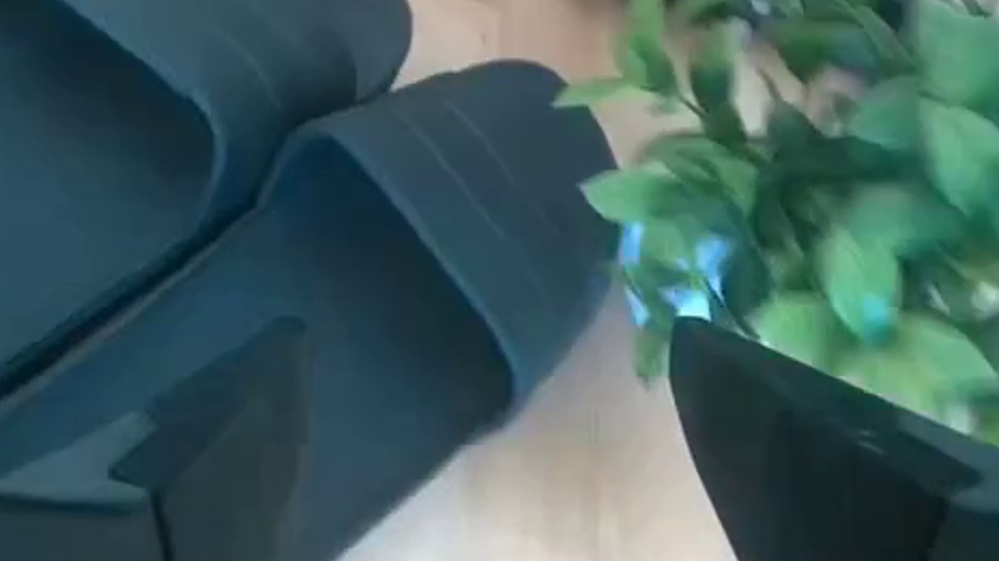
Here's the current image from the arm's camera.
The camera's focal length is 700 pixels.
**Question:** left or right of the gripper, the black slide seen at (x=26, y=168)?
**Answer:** left

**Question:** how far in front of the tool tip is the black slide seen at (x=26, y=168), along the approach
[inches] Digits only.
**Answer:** 2

